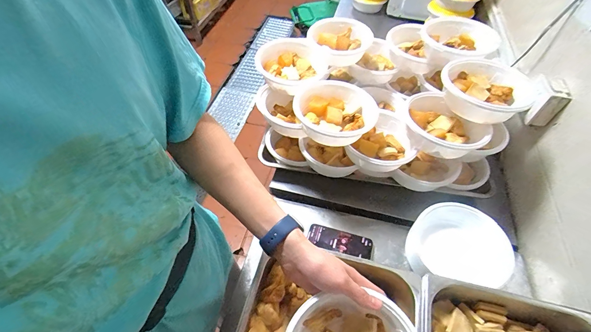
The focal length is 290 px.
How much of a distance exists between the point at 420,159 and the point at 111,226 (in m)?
0.679

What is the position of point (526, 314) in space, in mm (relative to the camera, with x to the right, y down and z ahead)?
(383, 246, 488)

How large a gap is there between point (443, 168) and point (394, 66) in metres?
0.328

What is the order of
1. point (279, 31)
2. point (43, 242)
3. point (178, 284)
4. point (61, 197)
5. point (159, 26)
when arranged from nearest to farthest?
1. point (43, 242)
2. point (61, 197)
3. point (159, 26)
4. point (178, 284)
5. point (279, 31)

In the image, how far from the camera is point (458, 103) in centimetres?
58.7

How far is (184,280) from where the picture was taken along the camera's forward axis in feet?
1.245

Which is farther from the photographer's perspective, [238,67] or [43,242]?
[238,67]

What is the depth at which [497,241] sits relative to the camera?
586 mm

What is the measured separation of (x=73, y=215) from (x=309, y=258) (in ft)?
0.809

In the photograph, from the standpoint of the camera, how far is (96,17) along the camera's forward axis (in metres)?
0.220

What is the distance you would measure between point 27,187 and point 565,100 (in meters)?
0.902

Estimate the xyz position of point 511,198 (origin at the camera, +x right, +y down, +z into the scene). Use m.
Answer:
(0.574, 0.085, 0.781)

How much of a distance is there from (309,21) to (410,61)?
1.429 meters

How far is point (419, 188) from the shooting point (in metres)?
0.657

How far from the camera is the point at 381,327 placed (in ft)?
1.281

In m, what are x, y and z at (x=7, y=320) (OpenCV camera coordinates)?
(-0.173, 0.093, 0.176)

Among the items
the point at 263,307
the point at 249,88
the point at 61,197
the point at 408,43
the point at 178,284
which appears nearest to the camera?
the point at 61,197

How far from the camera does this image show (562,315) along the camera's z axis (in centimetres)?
45.7

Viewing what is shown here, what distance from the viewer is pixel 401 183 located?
0.682 metres

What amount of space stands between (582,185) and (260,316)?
0.694 m

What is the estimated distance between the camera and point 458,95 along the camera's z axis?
0.568 metres

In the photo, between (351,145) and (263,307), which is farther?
(351,145)

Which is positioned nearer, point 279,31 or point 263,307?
point 263,307
